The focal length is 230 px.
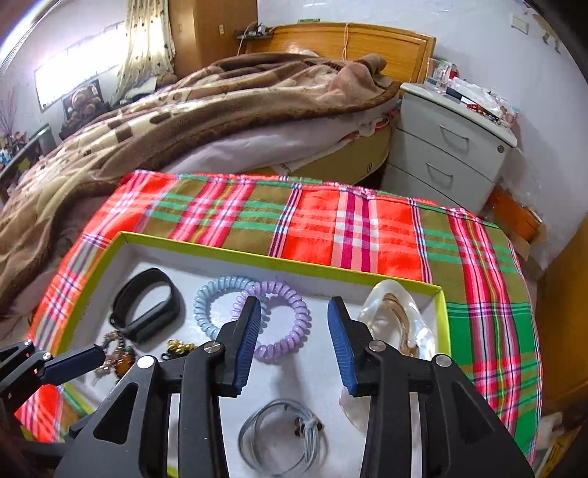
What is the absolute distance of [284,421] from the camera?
0.108 metres

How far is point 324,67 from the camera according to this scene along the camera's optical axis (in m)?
0.693

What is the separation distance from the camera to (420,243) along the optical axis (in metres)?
0.194

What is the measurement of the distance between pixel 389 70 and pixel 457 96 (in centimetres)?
39.2

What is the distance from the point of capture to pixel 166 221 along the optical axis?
0.215 metres

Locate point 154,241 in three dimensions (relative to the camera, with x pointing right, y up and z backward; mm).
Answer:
(-115, 5, -165)

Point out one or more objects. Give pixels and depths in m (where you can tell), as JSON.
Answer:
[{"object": "brown blanket", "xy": [219, 106], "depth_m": 0.402}, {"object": "pearly shell", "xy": [395, 320], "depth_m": 0.123}, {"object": "black band", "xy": [145, 310]}, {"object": "blue coil tie", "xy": [211, 305]}, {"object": "red-green plaid cloth", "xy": [368, 227], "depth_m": 0.204}, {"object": "grey hair tie", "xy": [283, 438]}]

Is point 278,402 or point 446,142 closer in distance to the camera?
point 278,402

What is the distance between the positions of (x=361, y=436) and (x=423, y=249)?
16.9 cm

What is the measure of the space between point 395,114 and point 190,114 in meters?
0.640

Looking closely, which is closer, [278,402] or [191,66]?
[278,402]

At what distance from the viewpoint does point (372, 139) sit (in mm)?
639

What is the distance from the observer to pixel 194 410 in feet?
0.154

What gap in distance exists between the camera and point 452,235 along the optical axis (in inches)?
7.92

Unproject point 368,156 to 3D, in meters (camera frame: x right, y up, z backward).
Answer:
(0.247, 0.294, -0.669)

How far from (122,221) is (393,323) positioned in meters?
0.288

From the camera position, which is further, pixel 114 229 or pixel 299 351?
pixel 114 229

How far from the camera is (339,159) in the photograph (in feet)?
1.938
